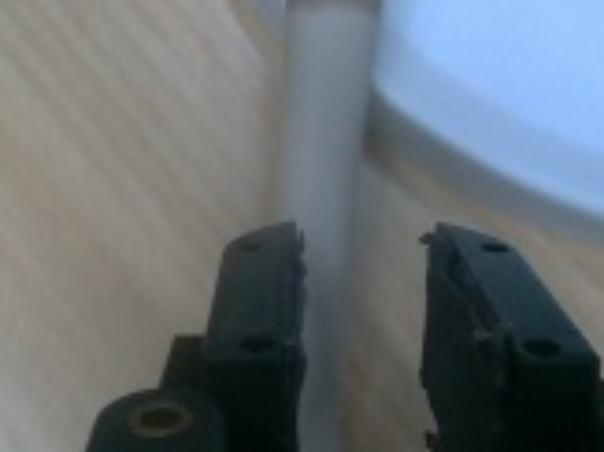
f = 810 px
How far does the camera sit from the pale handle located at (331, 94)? I'd estimate 141 millimeters.
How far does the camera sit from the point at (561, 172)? I'd estimate 141 millimeters.
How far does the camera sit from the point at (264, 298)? I'd estimate 85 millimeters.
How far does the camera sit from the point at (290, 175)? I'd estimate 135 millimeters.
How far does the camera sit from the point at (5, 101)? I'd estimate 145 millimeters.
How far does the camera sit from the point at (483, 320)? I'd estimate 83 millimeters.
